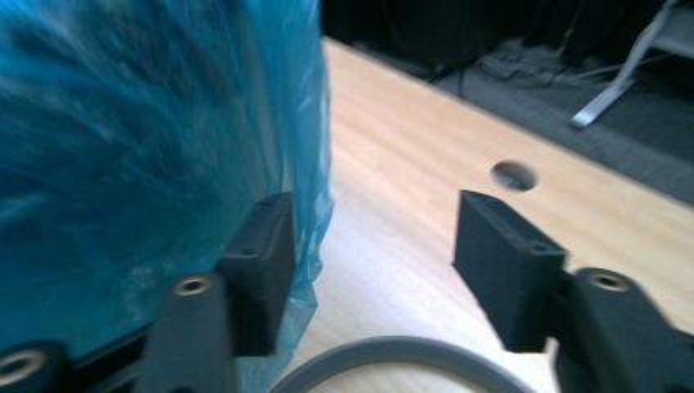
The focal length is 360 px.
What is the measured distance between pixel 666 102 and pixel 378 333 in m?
2.039

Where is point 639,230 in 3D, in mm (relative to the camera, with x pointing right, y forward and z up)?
(297, 357, -33)

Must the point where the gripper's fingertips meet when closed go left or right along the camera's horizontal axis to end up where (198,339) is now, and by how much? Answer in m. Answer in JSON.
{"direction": "left", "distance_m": 0.031}

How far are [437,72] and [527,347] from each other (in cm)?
182.7

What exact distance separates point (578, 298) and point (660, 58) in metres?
2.158

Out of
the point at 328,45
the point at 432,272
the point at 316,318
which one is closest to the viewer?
the point at 316,318

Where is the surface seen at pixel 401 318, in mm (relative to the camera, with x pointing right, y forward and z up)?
(47, 298, -101)

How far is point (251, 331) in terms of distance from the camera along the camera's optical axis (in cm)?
7.5

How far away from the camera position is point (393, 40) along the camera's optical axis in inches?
65.33

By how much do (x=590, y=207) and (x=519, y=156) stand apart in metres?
0.095

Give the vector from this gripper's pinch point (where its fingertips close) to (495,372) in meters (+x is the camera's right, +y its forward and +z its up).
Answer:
(0.097, 0.139, -0.116)

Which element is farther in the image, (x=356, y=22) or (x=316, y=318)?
(x=356, y=22)

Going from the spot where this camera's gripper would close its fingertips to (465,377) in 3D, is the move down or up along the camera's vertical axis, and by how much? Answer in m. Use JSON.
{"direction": "down", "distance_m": 0.125}

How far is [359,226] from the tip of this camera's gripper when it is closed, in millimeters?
248

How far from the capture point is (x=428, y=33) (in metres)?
1.591

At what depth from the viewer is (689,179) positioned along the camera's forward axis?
1301mm

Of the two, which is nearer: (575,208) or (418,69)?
(575,208)

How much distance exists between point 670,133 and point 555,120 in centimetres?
45.0

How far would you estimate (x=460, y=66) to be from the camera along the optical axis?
1760mm

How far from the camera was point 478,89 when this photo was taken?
170.1 centimetres

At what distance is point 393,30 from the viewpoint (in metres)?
1.622

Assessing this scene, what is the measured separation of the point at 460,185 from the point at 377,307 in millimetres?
175

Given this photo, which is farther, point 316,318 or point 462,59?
point 462,59

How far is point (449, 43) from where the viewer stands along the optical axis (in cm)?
159.8

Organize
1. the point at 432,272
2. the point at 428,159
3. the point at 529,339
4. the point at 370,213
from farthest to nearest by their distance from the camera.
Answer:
the point at 428,159 → the point at 370,213 → the point at 432,272 → the point at 529,339

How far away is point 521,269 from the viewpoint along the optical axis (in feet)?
0.226

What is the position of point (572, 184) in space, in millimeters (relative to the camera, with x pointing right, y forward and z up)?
(256, 399, 15)
